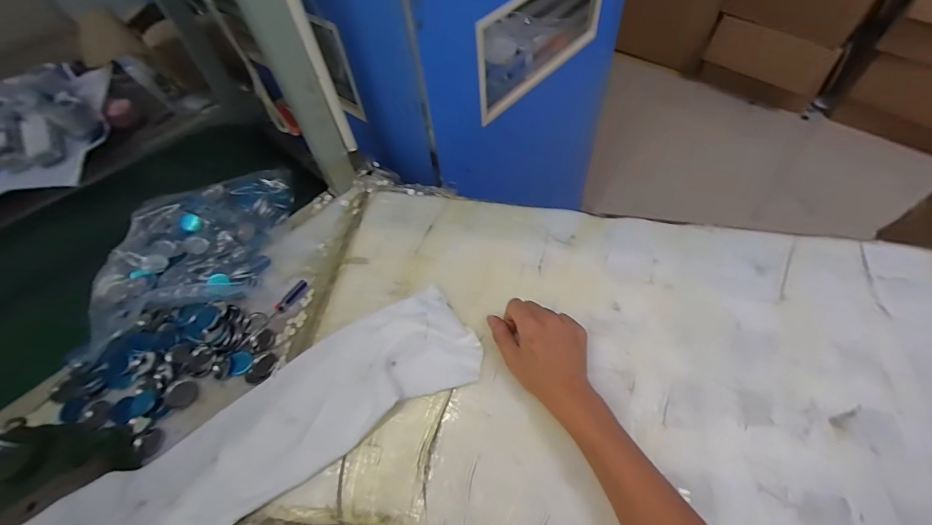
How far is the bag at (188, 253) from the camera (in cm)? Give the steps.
Edges: (85, 358), (289, 172)
True span: about 46.2 cm
Span in the image = sqrt((289 - 85)^2 + (358 - 172)^2) = 276 px
Focal length: about 400 px
Distance = focal length * true span / span in the image = 400 * 46.2 / 276 = 67.0 cm
